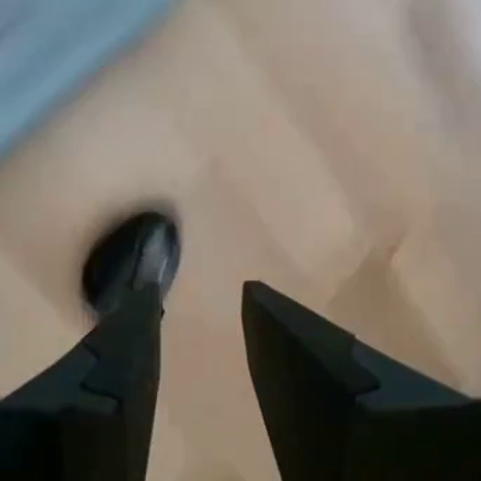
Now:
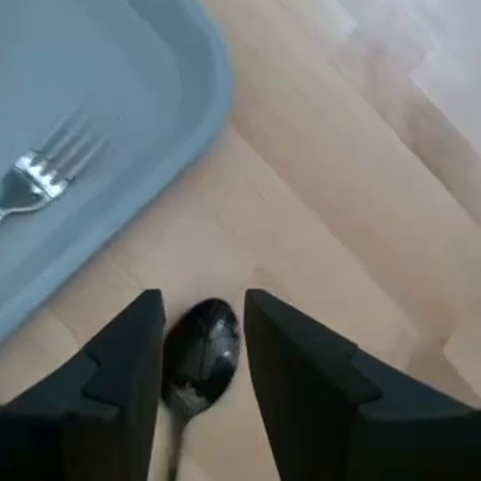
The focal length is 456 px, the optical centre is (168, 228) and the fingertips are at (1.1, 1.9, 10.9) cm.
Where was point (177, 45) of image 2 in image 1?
out of view
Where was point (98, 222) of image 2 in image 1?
[18, 101]
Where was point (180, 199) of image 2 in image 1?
[120, 77]
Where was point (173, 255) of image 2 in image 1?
[107, 147]
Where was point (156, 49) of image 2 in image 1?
out of view
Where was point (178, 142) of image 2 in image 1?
[123, 2]
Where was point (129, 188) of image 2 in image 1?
[55, 60]
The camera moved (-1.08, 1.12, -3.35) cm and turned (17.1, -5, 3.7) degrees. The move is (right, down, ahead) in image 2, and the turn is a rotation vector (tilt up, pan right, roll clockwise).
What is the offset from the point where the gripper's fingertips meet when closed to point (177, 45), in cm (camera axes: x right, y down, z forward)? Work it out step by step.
Match in image 1: out of view, so can't triangulate
Depth ≈ 24.9 cm
Right of the camera = (x - centre x) × depth / focal length = (177 - 168) × 24.9 / 456 = 0.5 cm
Down from the camera = (y - centre y) × depth / focal length = (45 - 228) × 24.9 / 456 = -10.0 cm
From the fingertips = (right, down, depth) - fingertips = (0.5, -10.0, 24.9) - (1.1, 1.9, 10.9) = (-0.6, -11.9, 14.0) cm
Between the fingers? no
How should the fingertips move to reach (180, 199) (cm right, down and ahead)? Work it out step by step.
Match in image 1: (120, 77)
Lens distortion: small
Without the rotation = (120, 77) rotated by (-17.1, 5, -3.7) degrees = (157, 221)
Shift in x = 157 - 180 = -23 px
Pixels from centre = 157 - 168 = -11 px
Depth = (focal length × move right - pixels from centre × move ahead) / shift = (456 × (-1.08) - (-11) × (-3.35)) / (-23) = (-492.48 - 36.85) / (-23) = -529.33 / (-23) = 23.0 cm
Right of the camera = (x - centre x) × depth / focal length = (180 - 168) × 23.0 / 456 = 0.6 cm
Down from the camera = (y - centre y) × depth / focal length = (199 - 228) × 23.0 / 456 = -1.5 cm
From the fingertips = (right, down, depth) - fingertips = (0.6, -1.5, 23.0) - (1.1, 1.9, 10.9) = (-0.5, -3.4, 12.1) cm
Between the fingers? no
